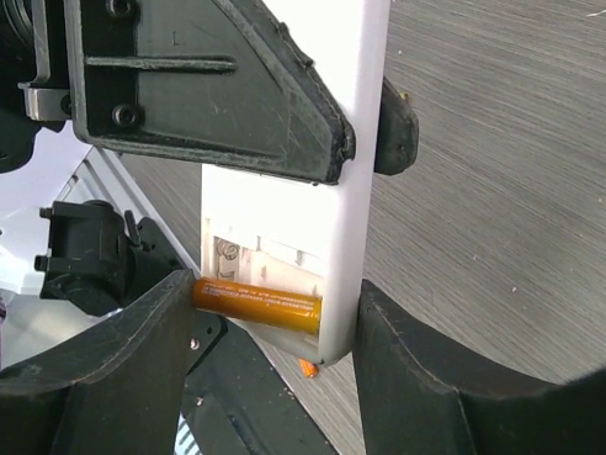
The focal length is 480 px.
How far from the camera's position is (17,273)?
36.3cm

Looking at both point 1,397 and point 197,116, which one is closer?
point 1,397

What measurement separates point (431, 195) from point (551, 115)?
99 mm

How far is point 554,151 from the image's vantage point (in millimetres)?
341

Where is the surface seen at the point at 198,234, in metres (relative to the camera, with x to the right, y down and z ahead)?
(-0.112, 0.008, 0.514)

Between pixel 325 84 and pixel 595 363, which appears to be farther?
pixel 595 363

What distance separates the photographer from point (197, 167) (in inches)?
21.71

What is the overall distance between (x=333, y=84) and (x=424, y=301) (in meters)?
0.28

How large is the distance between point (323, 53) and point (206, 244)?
0.215 ft

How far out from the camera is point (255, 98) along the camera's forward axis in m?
0.11

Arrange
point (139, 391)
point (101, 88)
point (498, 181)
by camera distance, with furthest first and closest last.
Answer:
point (498, 181) → point (101, 88) → point (139, 391)

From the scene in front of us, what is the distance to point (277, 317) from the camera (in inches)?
5.01

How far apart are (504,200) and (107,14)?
29.9 cm

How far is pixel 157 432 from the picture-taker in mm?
103

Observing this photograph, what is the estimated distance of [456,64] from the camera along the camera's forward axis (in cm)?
40.6

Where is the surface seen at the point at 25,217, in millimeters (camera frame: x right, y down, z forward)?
(-222, -8, 373)

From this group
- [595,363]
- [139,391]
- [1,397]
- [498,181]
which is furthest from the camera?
[498,181]

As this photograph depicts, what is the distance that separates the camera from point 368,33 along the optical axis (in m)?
0.10

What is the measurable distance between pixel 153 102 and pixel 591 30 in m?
0.35

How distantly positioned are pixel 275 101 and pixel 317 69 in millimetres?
12

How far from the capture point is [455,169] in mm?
377

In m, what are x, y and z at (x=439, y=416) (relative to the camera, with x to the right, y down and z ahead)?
(0.019, 0.026, 0.068)

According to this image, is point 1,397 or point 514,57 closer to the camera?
point 1,397
